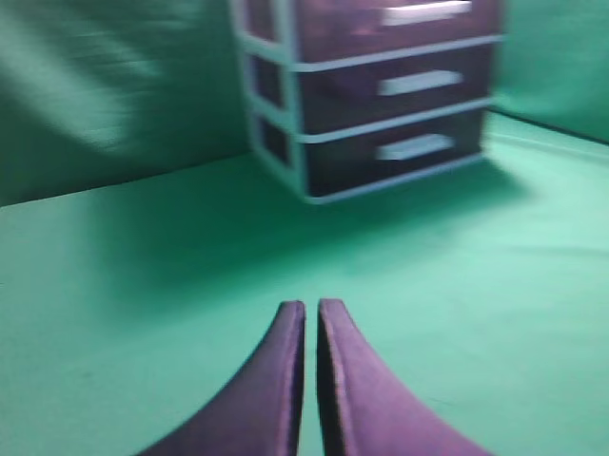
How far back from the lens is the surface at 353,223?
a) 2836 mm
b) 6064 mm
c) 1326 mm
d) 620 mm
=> d)
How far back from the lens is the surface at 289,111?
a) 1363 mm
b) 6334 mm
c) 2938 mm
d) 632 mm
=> d)
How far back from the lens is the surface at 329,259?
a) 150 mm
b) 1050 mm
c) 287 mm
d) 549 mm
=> d)
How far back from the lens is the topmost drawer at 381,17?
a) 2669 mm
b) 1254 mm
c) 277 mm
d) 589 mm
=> d)
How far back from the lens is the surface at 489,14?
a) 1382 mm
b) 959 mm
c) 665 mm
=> c)
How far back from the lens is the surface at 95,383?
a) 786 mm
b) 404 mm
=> b)
